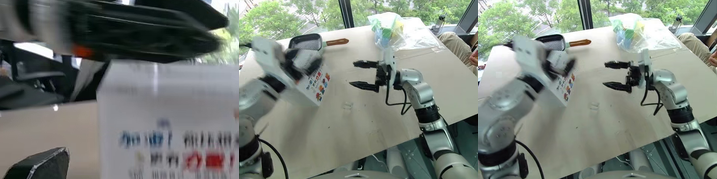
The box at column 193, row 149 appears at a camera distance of 27 cm.
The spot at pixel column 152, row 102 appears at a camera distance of 27 cm.
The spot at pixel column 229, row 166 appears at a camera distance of 27 cm.
